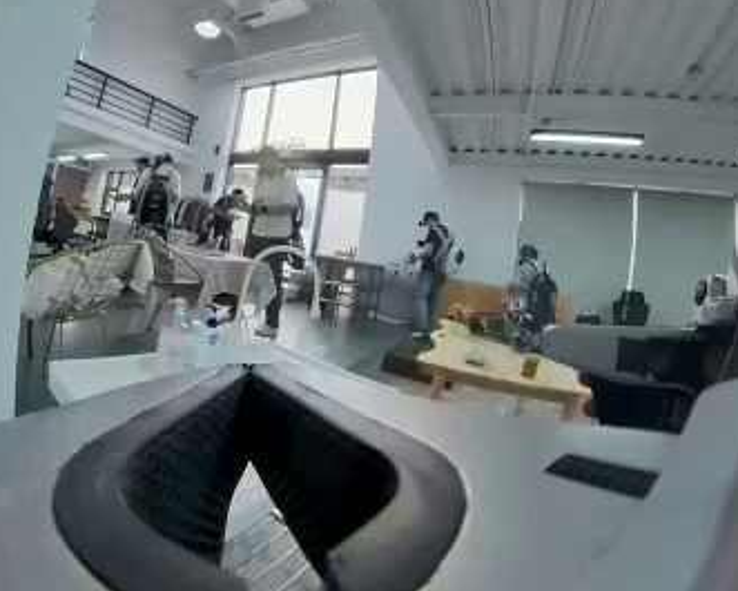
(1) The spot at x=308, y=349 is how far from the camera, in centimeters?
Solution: 292.0 cm
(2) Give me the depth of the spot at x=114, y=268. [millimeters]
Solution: 972 mm
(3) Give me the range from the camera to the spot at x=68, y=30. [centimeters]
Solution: 27.5 cm
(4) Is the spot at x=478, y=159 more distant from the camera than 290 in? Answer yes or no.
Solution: no
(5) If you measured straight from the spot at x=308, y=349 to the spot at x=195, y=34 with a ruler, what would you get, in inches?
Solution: 259.1 in
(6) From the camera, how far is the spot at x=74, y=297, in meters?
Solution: 0.809 m
